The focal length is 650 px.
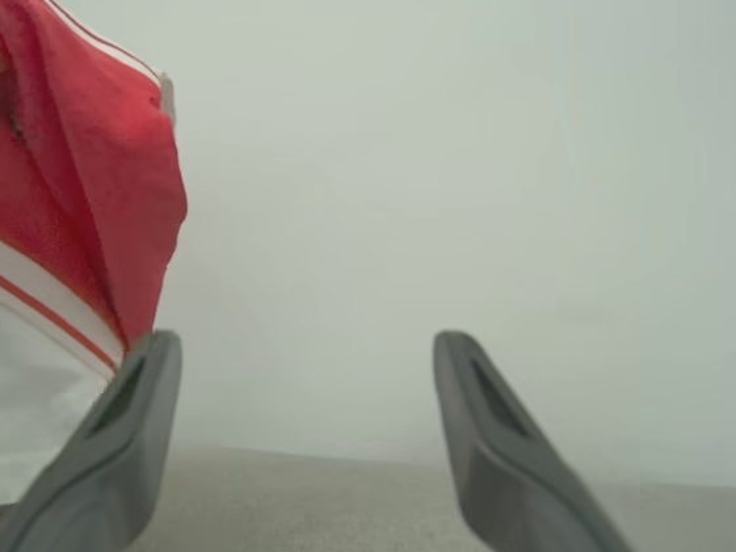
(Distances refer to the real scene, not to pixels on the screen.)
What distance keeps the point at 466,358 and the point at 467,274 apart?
463 mm

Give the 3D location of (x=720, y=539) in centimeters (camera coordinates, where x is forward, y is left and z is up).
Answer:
(37.8, -20.4, -15.3)

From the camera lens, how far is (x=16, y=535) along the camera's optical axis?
0.066 meters

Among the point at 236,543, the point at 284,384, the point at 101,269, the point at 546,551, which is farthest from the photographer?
the point at 284,384

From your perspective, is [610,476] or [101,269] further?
[610,476]

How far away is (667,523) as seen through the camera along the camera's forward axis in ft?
1.276

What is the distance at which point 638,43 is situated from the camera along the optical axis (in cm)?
50.4

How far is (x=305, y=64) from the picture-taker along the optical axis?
0.516 metres

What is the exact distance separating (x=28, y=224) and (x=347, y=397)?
410 mm

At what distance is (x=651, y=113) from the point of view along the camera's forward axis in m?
0.516

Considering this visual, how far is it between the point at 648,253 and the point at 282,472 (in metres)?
0.344

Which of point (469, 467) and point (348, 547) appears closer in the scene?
point (469, 467)

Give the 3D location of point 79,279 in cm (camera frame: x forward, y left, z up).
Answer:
(23.1, 10.8, -0.1)

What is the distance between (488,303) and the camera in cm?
56.0

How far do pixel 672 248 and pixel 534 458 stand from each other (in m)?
0.516

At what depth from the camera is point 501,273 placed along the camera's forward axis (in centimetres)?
55.3

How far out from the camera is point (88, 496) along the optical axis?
2.90 inches

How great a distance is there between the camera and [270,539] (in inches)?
13.37

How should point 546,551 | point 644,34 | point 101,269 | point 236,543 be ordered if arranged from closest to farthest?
1. point 546,551
2. point 101,269
3. point 236,543
4. point 644,34

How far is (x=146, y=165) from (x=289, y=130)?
31.6cm

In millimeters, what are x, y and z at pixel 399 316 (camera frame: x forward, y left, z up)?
(567, -27, -36)

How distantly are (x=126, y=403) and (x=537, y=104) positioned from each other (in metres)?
0.483

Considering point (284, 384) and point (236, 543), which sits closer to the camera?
point (236, 543)
